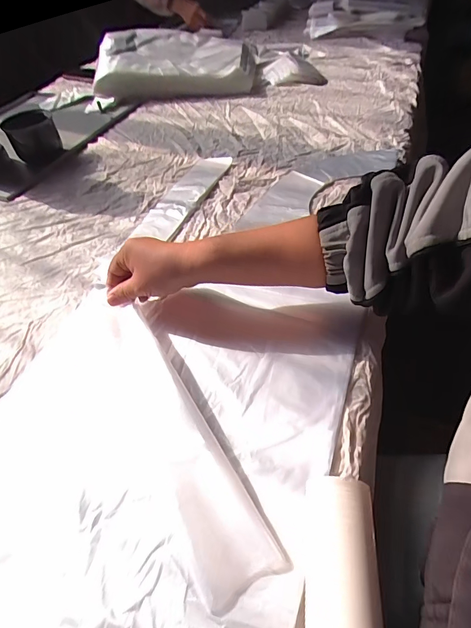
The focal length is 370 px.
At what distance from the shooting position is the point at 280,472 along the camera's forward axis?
0.985 feet

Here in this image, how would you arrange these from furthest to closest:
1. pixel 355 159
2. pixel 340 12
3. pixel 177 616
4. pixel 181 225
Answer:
pixel 340 12, pixel 355 159, pixel 181 225, pixel 177 616

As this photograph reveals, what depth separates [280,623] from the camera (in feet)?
0.784

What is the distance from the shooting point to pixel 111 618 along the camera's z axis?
0.810 ft

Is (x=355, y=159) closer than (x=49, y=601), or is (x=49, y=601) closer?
(x=49, y=601)

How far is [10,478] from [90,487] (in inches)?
2.93

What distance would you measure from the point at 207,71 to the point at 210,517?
3.059 feet

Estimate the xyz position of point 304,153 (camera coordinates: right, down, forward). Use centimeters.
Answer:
(12.1, -28.3, 65.8)

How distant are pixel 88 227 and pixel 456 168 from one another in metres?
0.482

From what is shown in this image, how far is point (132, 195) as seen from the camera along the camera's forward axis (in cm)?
60.2

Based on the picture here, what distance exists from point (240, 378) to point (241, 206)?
299 mm

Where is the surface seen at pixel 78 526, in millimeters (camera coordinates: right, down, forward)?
(-120, 163, 286)

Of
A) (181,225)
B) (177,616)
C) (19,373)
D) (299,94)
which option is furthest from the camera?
(299,94)

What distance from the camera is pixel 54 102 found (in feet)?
2.970

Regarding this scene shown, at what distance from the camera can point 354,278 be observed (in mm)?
315

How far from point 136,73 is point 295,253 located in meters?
0.761

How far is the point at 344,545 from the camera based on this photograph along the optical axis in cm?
20.8

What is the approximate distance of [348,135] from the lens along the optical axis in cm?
66.4

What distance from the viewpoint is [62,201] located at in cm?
61.3

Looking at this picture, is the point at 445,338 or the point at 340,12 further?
the point at 340,12

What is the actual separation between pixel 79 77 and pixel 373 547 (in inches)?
49.18

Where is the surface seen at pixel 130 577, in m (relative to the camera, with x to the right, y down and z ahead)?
(-0.073, 0.184, 0.261)

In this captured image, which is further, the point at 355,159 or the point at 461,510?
the point at 355,159
